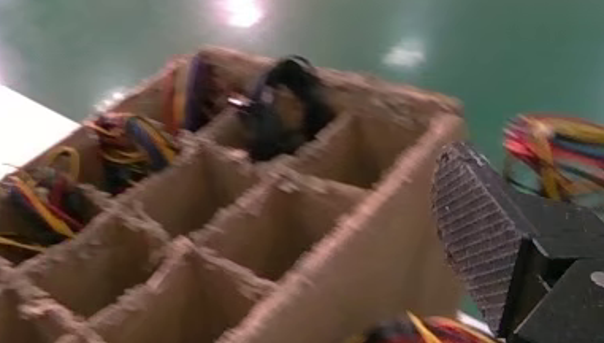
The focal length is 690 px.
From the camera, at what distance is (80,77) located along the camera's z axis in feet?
8.738

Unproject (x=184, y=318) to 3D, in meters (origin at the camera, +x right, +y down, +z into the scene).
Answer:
(-0.078, 0.097, 0.458)

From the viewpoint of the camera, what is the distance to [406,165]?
1.546 ft

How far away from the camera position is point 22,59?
111.43 inches

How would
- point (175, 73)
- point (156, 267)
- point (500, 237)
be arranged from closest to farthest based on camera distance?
point (500, 237), point (156, 267), point (175, 73)

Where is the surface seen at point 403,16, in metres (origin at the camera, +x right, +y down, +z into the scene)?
(0.375, -0.596, 2.743)

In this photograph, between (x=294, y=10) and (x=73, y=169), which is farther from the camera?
(x=294, y=10)

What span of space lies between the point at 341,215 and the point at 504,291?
361mm

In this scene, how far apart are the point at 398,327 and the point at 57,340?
213 millimetres

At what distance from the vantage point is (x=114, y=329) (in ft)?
1.360

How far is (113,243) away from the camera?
0.500 metres

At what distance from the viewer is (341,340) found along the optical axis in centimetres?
43.1

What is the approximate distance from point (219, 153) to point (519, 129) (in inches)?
8.66

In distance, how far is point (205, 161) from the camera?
55.2 cm

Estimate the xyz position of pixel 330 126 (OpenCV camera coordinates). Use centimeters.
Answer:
(2.0, -3.7, 57.4)

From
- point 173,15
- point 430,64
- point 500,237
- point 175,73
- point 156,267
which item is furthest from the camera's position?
point 173,15

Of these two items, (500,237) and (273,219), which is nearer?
(500,237)

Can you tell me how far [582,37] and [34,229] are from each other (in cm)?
233.1

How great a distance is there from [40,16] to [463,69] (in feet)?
6.464

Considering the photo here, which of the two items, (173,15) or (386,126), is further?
(173,15)

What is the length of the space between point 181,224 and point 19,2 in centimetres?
321.4

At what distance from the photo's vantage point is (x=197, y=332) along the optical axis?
0.472 metres

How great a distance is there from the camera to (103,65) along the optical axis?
272.2cm
